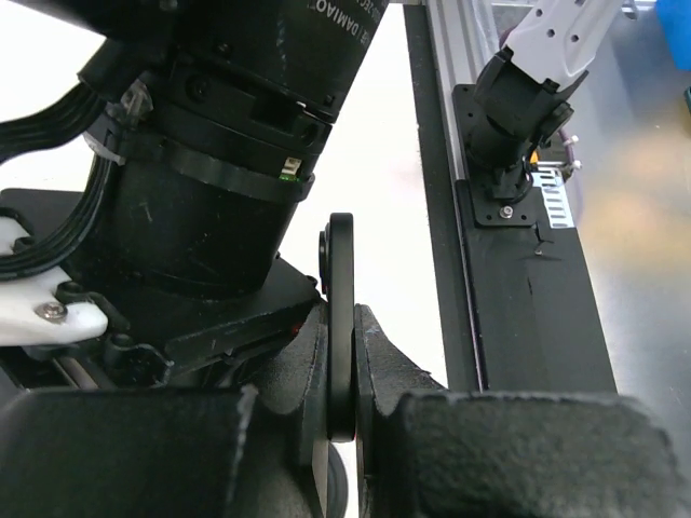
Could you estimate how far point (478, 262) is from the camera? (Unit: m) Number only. 0.449
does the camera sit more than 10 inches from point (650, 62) yes
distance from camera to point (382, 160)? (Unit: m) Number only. 0.491
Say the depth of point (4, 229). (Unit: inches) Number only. 3.8
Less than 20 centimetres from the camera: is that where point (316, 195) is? no
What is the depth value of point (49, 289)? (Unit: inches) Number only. 3.5
